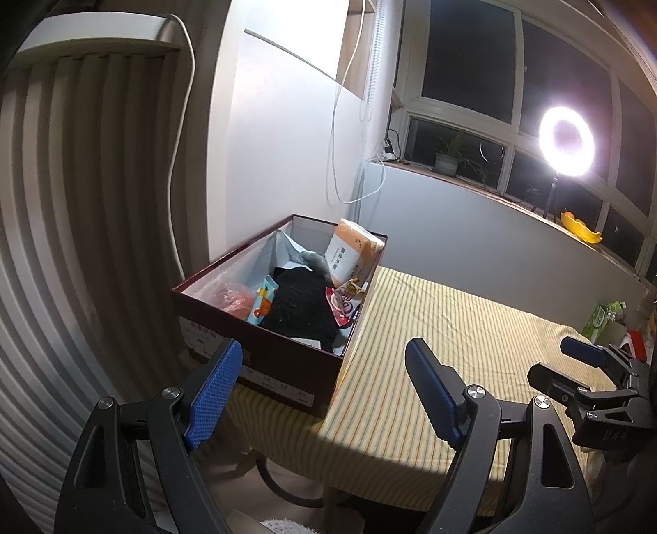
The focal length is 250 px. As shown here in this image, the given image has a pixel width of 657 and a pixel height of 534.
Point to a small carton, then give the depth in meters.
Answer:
(261,304), 0.297 meters

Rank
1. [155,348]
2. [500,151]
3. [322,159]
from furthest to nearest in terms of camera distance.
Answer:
1. [500,151]
2. [322,159]
3. [155,348]

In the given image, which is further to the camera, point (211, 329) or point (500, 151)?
point (500, 151)

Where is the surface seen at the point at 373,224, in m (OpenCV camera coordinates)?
(0.171, -0.177, 0.854)

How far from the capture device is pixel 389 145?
0.99 meters

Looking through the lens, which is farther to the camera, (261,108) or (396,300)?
(396,300)

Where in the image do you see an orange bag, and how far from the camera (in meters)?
(232, 298), 0.305 meters

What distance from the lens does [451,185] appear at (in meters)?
0.69

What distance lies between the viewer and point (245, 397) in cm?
24.0

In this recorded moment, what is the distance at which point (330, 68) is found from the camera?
0.38 m

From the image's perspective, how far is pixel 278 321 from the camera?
0.29m

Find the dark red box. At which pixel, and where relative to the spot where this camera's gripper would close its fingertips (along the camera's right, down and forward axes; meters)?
(283, 362), offset (-0.035, 0.040, 0.073)

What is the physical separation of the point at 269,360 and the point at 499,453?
0.960 feet

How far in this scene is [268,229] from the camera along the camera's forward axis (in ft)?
1.32

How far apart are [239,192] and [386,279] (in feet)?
1.10

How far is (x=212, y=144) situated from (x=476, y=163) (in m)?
1.41

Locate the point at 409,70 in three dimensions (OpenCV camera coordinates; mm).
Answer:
(495, -1187, 1036)

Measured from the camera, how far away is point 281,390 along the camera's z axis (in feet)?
0.74

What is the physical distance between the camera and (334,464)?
22.3 cm

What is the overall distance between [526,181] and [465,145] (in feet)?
1.45
